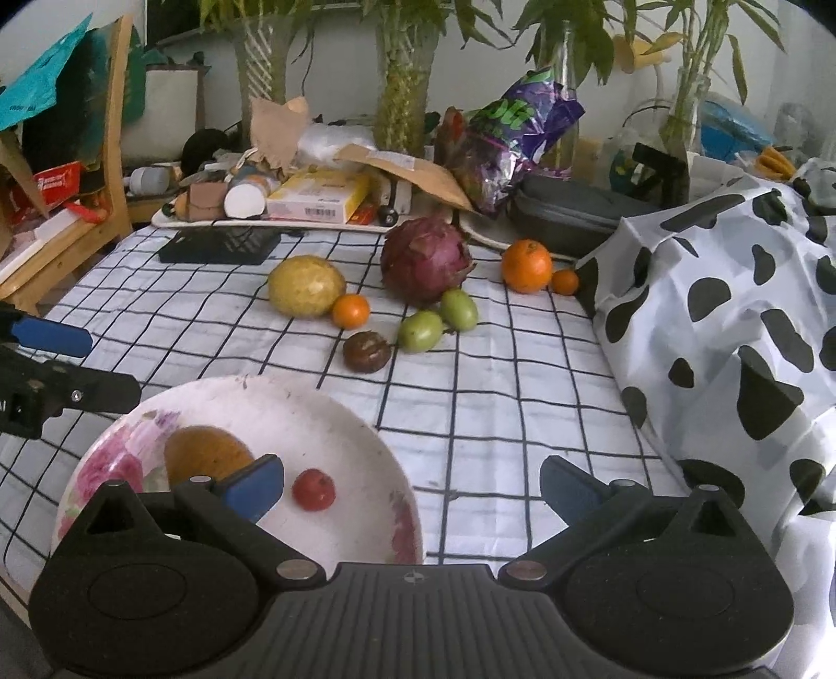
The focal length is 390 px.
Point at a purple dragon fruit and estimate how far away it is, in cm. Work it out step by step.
Position in the image: (425, 260)
Edges: (383, 283), (463, 238)
Size in the image = sqrt((463 - 383)**2 + (283 - 238)**2) = 92 px
Actual size ~ 7.7 cm
Depth = focal length * actual size / size in the image = 390 * 7.7 / 92 = 32.6 cm
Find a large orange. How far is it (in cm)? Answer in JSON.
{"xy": [526, 265], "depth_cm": 34.9}
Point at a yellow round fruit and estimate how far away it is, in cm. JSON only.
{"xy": [306, 285], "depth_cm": 28.9}
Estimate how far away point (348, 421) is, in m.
0.21
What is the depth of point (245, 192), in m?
0.42
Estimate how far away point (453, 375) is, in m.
0.28
